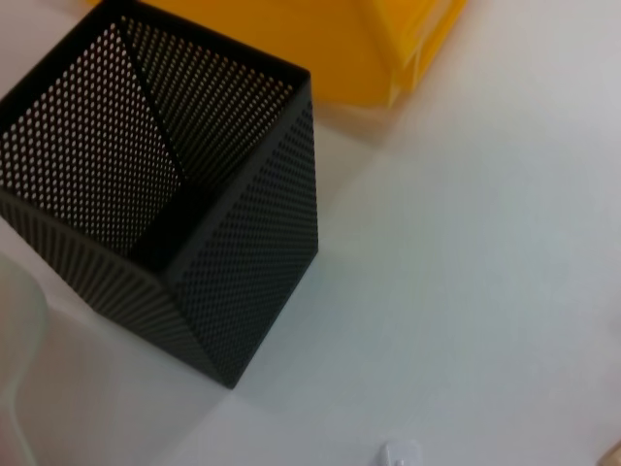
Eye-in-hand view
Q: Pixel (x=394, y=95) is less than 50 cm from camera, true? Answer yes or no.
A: yes
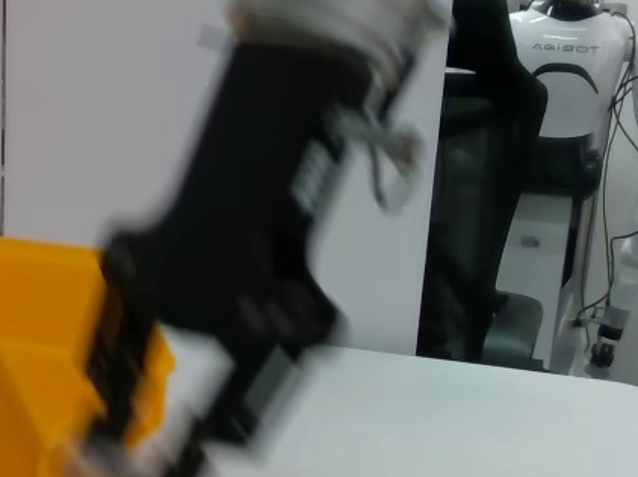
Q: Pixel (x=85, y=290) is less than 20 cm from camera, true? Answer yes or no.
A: no
